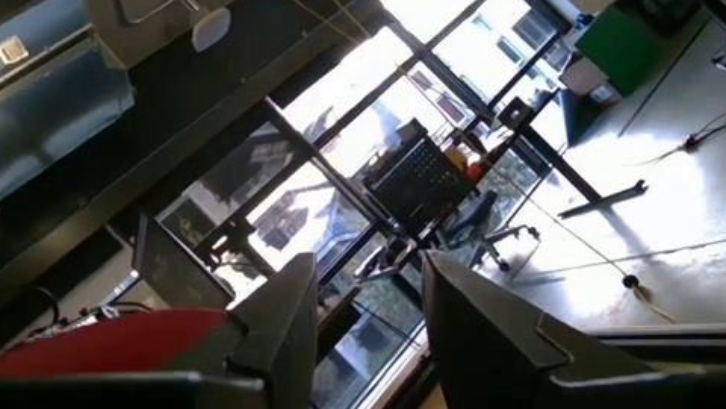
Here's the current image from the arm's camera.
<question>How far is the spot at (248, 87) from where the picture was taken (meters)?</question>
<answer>3.65 m.</answer>
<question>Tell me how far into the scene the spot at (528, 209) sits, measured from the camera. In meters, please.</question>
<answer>3.93 m.</answer>
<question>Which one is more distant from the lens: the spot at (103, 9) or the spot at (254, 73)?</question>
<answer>The spot at (254, 73).</answer>
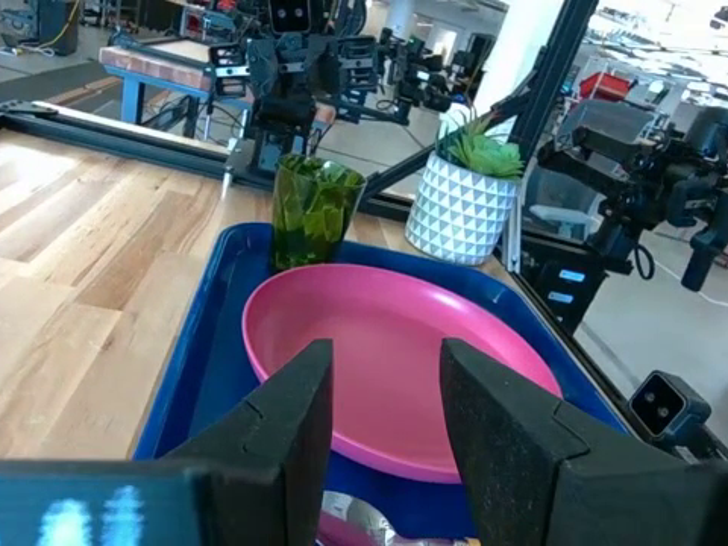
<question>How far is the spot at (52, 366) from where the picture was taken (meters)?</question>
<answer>0.31 m.</answer>
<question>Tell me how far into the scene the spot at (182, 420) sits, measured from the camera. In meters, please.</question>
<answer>0.30 m.</answer>
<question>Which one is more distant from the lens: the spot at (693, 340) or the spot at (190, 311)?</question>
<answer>The spot at (693, 340).</answer>
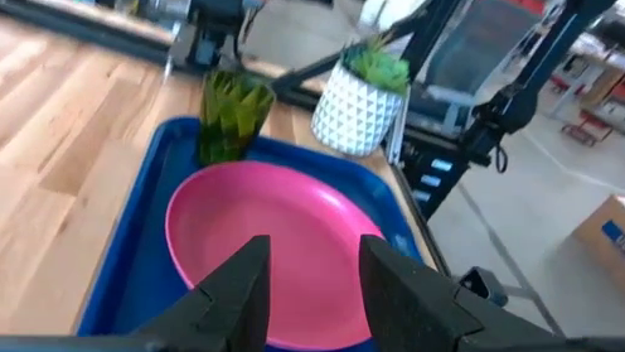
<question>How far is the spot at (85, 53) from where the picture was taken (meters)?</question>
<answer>0.64 m.</answer>
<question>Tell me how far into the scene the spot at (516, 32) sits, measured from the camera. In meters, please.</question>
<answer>2.11 m.</answer>
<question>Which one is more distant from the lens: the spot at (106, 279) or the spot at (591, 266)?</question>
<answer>The spot at (591, 266).</answer>
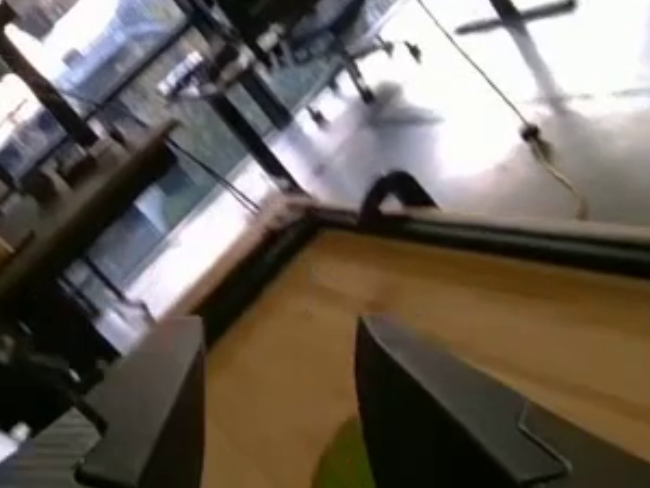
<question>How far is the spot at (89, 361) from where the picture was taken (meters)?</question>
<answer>1.12 m.</answer>
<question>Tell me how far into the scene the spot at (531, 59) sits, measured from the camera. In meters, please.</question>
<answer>3.00 m.</answer>
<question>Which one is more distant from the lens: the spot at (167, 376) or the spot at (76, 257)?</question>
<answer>The spot at (76, 257).</answer>
